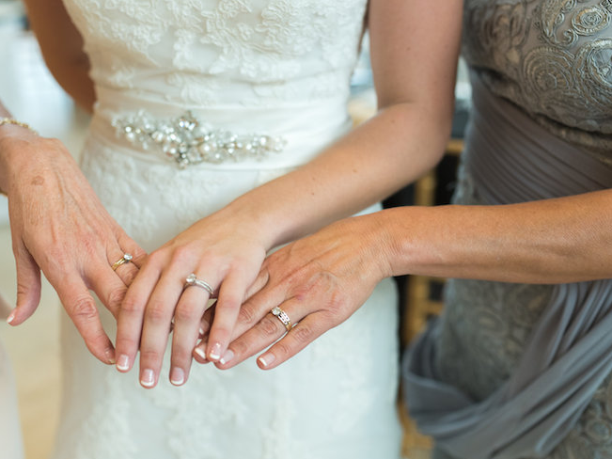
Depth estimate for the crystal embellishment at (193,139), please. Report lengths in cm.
79.4 centimetres

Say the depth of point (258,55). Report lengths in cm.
77.1 centimetres

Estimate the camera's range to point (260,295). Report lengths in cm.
68.4 centimetres

